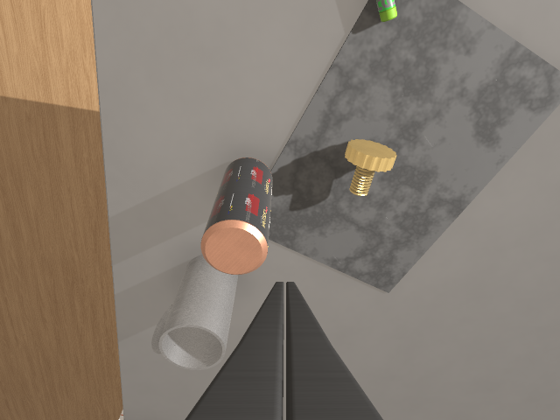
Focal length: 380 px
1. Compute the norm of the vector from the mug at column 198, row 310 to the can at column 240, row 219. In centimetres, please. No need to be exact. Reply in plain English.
distance from the mug at column 198, row 310 to the can at column 240, row 219 is roughly 15 cm
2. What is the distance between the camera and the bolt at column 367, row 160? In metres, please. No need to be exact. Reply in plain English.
In this image, the depth of the bolt at column 367, row 160 is roughly 0.35 m.
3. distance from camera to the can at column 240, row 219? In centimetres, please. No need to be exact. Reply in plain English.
Seen from the camera, the can at column 240, row 219 lies at a depth of 29 cm.
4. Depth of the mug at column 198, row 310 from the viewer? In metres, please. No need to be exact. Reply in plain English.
The z-distance from the camera to the mug at column 198, row 310 is 0.38 m.
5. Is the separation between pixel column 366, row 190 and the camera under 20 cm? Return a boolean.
False
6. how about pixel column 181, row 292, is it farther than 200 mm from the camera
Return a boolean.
True
